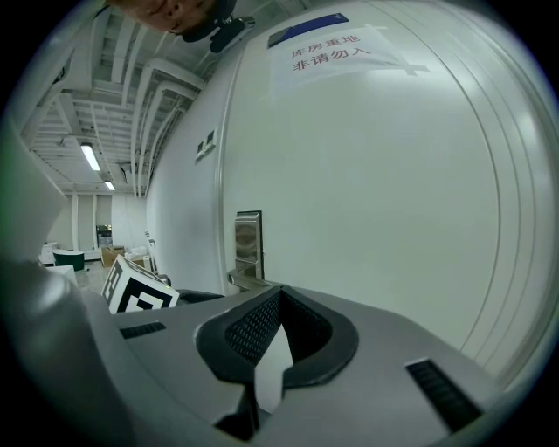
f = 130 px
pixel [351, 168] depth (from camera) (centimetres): 18
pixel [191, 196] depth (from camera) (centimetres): 62
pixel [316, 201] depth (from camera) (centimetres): 21
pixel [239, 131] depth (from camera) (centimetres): 30
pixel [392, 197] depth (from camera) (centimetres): 15
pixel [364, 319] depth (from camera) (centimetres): 5
